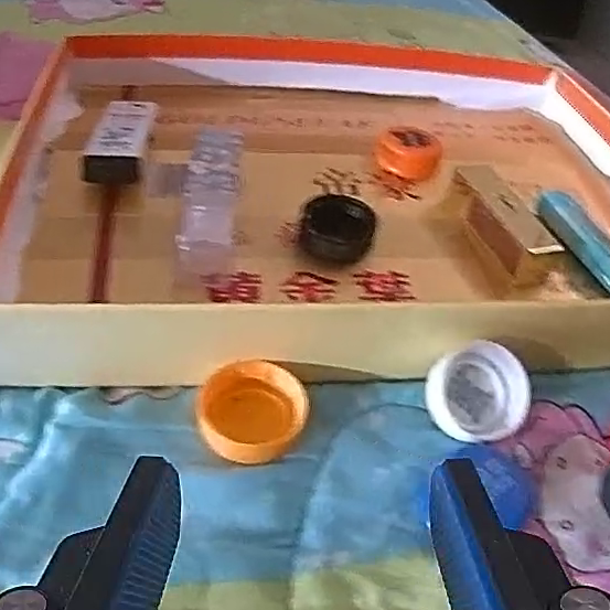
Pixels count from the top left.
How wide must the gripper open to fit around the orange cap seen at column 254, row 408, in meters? About 0.03 m, judging by the image.
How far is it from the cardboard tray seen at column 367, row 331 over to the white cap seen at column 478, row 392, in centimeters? I get 4 cm.
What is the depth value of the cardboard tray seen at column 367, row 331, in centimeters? 20 cm from the camera.
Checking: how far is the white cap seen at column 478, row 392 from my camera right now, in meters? About 0.20 m from the camera.
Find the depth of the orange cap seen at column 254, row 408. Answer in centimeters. Depth: 20 cm.
